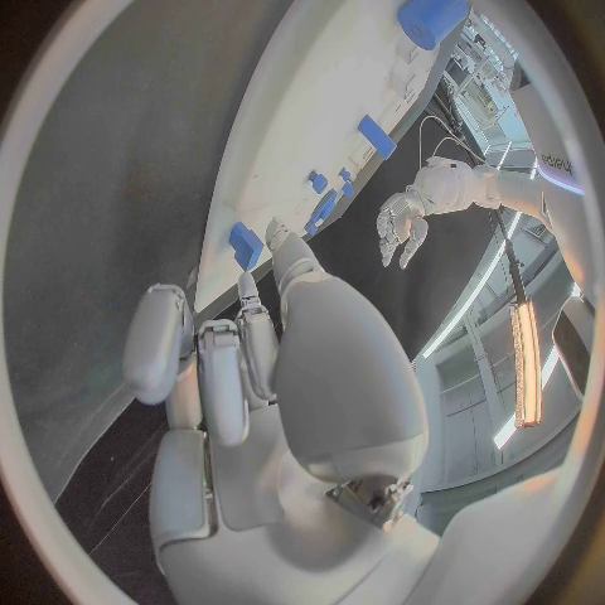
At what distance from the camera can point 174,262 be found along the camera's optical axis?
0.089 metres

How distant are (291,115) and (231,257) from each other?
4.54 inches

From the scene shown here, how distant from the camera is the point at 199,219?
0.280 feet

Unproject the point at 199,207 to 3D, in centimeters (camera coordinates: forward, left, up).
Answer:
(7.9, 5.3, 4.2)

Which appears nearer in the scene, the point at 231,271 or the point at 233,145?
the point at 233,145

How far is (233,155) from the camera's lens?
0.216 ft

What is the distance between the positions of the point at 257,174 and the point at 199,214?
3.8cm

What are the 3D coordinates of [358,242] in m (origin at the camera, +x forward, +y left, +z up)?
(1.084, -0.417, 0.326)

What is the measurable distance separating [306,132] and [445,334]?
9.391ft

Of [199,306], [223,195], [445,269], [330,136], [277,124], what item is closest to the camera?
[277,124]

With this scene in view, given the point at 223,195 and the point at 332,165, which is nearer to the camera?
the point at 223,195

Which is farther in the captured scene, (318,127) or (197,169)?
(318,127)

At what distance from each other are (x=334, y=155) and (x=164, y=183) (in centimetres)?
14.9

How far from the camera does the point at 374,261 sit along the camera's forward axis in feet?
3.593

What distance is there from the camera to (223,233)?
0.112m

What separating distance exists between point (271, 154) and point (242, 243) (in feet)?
0.193

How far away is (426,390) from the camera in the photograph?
1829mm

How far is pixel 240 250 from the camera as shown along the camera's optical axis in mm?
120

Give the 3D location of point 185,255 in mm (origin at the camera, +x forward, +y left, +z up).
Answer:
(95, 72, 25)

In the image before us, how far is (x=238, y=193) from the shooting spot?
0.078 m

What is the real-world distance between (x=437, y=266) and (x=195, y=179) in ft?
4.799

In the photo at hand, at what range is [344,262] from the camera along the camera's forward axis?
113.2 centimetres

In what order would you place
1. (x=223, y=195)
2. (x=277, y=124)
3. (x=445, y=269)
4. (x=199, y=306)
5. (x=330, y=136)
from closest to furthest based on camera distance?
(x=277, y=124)
(x=223, y=195)
(x=330, y=136)
(x=199, y=306)
(x=445, y=269)
